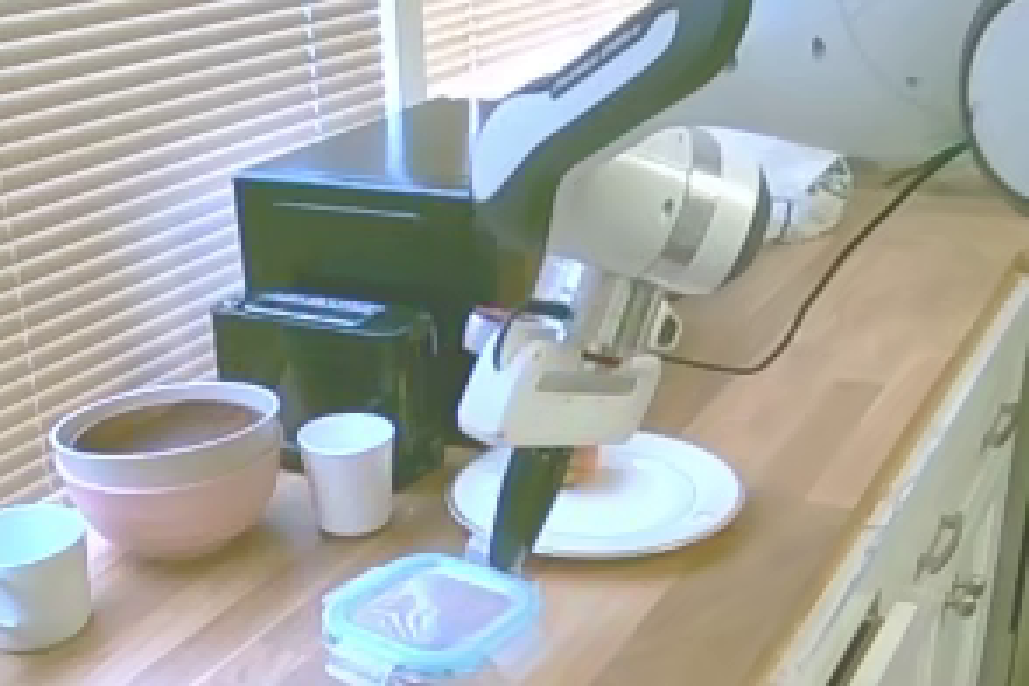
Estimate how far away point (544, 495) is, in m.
0.973
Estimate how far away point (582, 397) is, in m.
0.945
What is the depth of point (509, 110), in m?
0.785
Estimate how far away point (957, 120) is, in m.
0.593
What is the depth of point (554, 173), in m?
0.747
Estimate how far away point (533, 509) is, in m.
0.970
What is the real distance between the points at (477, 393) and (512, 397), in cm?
2.3
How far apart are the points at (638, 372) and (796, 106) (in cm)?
38.0
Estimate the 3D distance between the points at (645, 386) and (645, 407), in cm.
1.9
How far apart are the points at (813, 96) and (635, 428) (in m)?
0.428
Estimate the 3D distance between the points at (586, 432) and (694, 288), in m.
0.166
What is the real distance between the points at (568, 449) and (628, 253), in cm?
20.1
